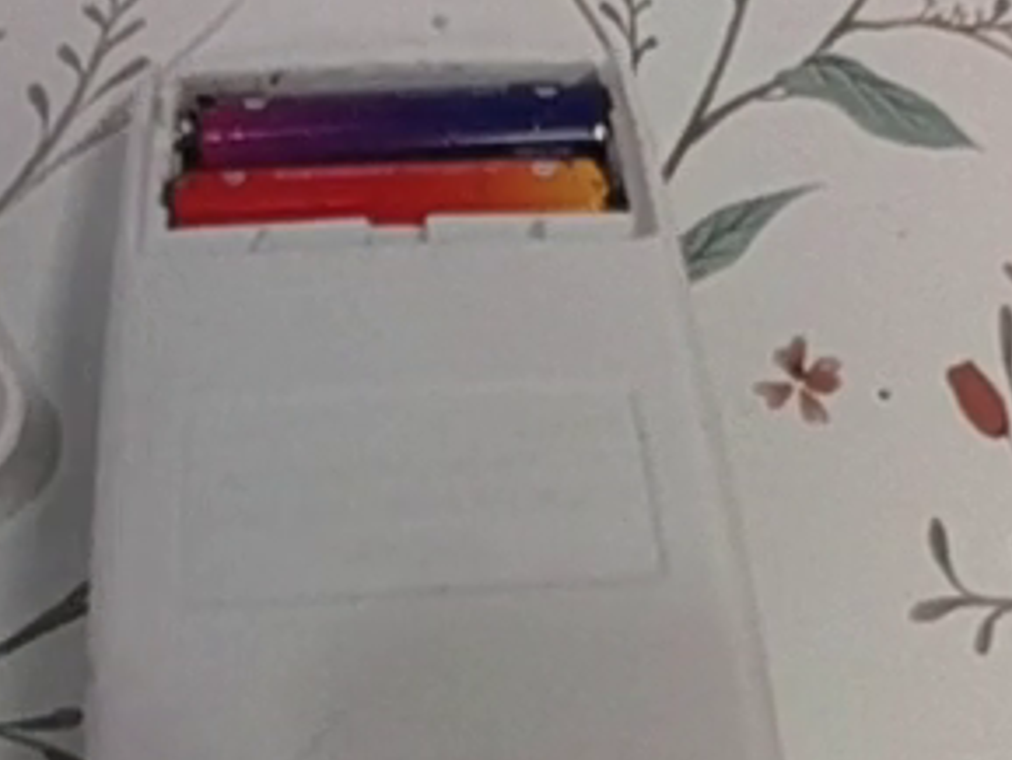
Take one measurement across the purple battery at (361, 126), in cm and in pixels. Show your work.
Physical size: about 4.5 cm
Edges: (186, 133), (606, 117)
Apparent size = sqrt((606 - 186)^2 + (133 - 117)^2) = 420 px
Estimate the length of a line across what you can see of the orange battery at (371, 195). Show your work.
Physical size: about 4.5 cm
Edges: (169, 203), (606, 186)
Apparent size = sqrt((606 - 169)^2 + (203 - 186)^2) = 437 px
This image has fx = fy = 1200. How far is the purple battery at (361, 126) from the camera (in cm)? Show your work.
Depth = focal length * physical size / apparent size = 1200 * 4.5 / 420 = 12.9 cm
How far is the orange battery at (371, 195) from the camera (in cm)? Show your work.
Depth = focal length * physical size / apparent size = 1200 * 4.5 / 437 = 12.4 cm
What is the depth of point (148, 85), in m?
0.131
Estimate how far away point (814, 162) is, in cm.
14.6
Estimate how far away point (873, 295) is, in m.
0.142
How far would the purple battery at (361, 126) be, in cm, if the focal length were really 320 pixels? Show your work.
Depth = focal length * physical size / apparent size = 320 * 4.5 / 420 = 3.4 cm
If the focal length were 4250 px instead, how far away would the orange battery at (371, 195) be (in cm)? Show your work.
Depth = focal length * physical size / apparent size = 4250 * 4.5 / 437 = 43.8 cm
